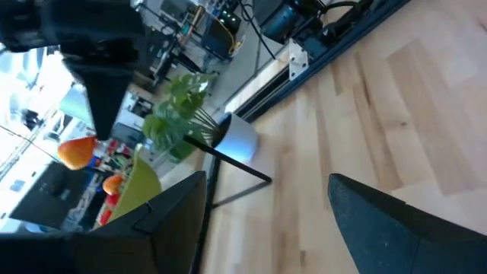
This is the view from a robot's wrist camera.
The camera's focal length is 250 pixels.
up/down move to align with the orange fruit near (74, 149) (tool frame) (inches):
1.2 down
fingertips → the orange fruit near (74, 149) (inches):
8.2
